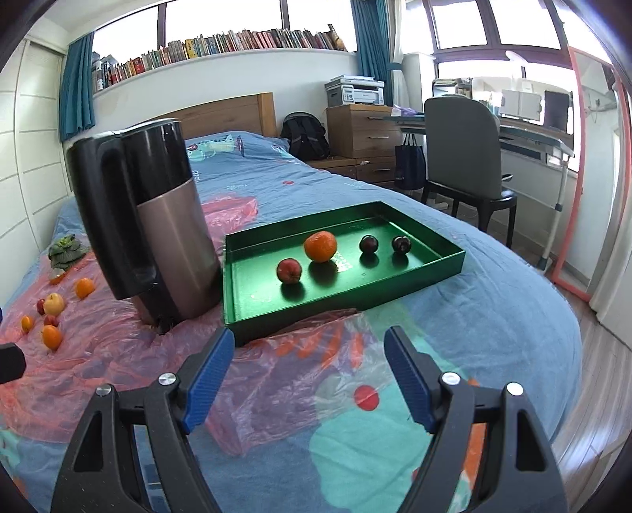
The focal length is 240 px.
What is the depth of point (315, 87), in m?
1.634
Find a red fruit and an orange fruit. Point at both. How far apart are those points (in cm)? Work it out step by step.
Red fruit: at (288, 269), depth ≈ 29.3 cm
Orange fruit: at (319, 246), depth ≈ 32.0 cm
Gap in the image plane ≈ 4.8 cm
Depth gap = 32.0 - 29.3 = 2.7 cm
Total distance = √(gap in the image plane² + depth gap²) = √(4.8² + 2.7²) = 5.5 cm
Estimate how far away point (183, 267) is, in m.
0.249
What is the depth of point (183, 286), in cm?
25.4
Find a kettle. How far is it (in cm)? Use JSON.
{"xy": [134, 189], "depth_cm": 18.1}
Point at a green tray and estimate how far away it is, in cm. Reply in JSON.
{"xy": [260, 305], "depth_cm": 28.0}
